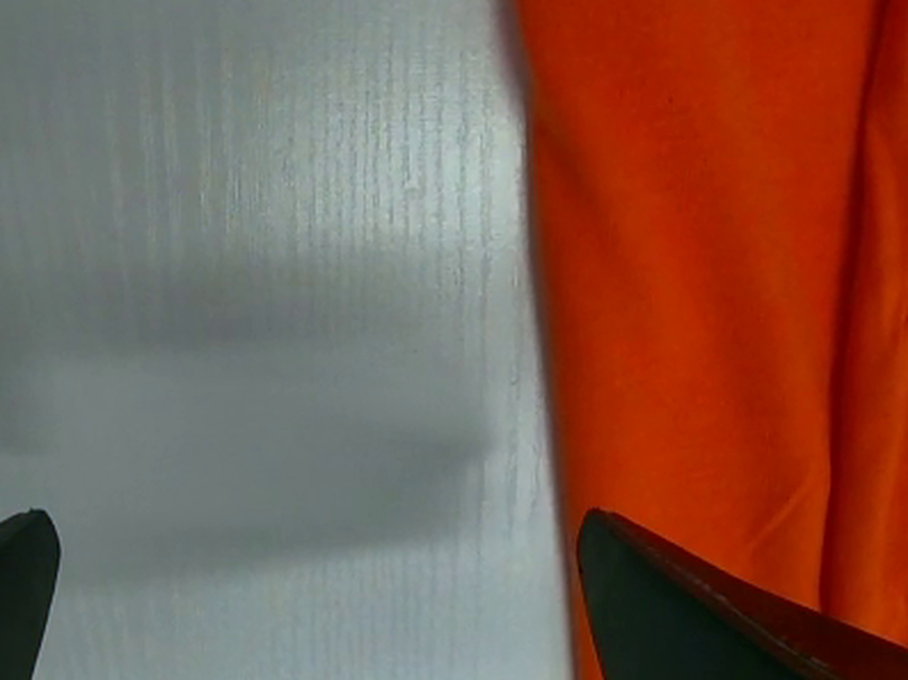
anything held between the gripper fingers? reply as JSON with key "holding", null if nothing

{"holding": null}

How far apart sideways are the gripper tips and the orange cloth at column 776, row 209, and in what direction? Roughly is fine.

right: 84 mm

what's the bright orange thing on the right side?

It's a piece of cloth with some soft folds in it.

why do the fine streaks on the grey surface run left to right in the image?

They don't, they run up and down.

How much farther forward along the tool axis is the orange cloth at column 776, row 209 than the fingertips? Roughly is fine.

roughly 53 mm

